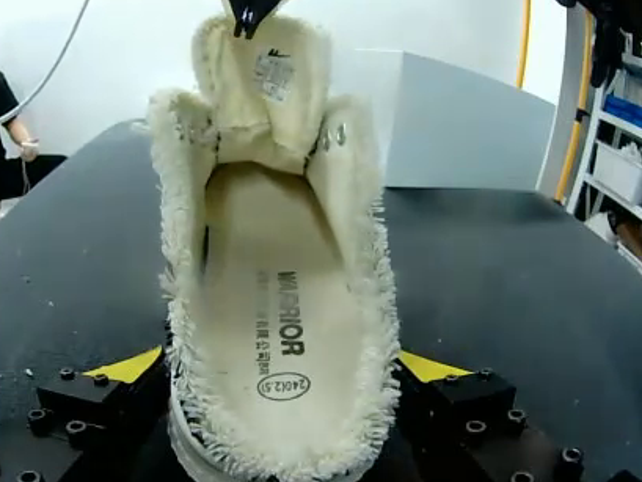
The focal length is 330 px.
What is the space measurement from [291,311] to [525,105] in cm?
40.2

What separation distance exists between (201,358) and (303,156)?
11.3 cm

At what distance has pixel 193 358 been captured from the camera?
0.079 meters

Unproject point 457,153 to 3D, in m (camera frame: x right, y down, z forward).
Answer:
(0.158, -0.098, 0.348)

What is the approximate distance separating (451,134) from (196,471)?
0.364 metres

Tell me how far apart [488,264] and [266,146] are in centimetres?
18.4

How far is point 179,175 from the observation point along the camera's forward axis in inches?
4.04

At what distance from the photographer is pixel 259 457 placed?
6.4 cm

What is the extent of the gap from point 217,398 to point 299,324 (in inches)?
2.08

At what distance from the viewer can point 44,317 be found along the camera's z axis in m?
0.124

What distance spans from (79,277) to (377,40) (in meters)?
1.630

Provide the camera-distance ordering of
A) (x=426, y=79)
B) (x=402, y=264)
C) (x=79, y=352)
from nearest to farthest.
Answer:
(x=79, y=352)
(x=402, y=264)
(x=426, y=79)

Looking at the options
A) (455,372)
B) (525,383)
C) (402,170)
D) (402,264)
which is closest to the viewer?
(455,372)

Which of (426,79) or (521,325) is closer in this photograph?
(521,325)

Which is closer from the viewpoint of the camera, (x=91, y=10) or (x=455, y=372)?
(x=455, y=372)

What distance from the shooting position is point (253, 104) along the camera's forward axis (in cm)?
15.2

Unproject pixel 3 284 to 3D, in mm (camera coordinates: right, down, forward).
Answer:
(-193, 28, 133)

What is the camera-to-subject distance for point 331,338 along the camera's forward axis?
0.385ft

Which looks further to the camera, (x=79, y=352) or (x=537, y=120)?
(x=537, y=120)

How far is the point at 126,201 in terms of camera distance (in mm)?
245

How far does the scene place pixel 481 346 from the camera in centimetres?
15.7

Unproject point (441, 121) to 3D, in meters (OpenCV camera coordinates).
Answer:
(0.131, -0.125, 0.321)

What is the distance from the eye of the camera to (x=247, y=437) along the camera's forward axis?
0.228 feet
